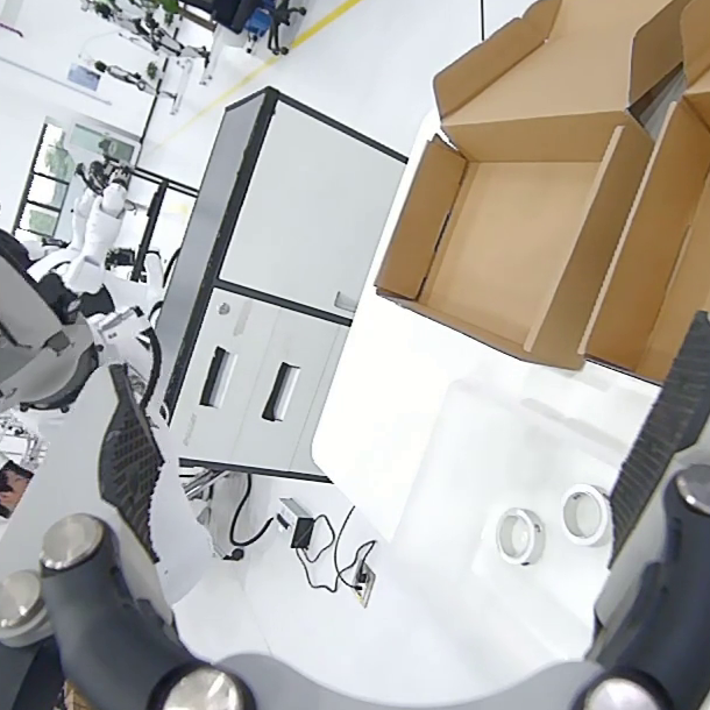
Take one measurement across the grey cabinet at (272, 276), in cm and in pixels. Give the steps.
True size: about 70.4 cm
Edge pixels: (225, 466), (314, 112)
Size in the image = sqrt((314 - 225)^2 + (466 - 112)^2) = 365 px
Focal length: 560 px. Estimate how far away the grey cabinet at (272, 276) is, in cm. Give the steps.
Depth = focal length * true size / size in the image = 560 * 70.4 / 365 = 108.0 cm
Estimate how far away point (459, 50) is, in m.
2.269
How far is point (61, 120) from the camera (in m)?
5.469
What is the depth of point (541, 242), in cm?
59.5
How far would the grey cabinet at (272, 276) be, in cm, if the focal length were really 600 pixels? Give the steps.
Depth = focal length * true size / size in the image = 600 * 70.4 / 365 = 115.7 cm
